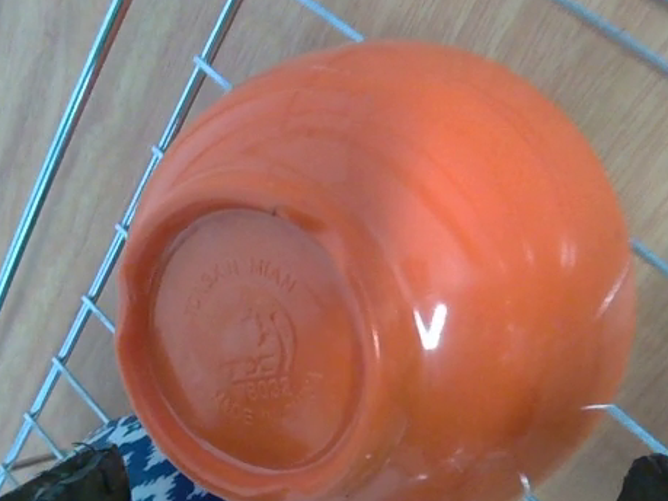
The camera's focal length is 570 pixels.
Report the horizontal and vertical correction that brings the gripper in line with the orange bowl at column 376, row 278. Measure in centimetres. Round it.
0 cm to the right / 4 cm up
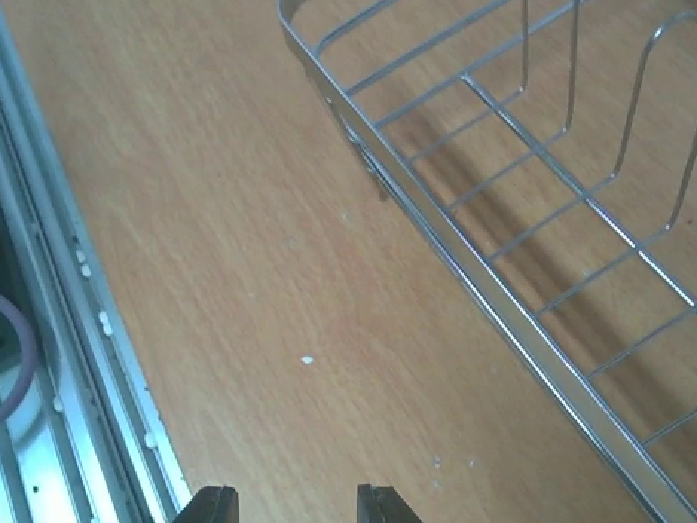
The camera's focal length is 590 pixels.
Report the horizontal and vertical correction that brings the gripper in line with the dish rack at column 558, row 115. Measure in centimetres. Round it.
13 cm to the right / 3 cm up
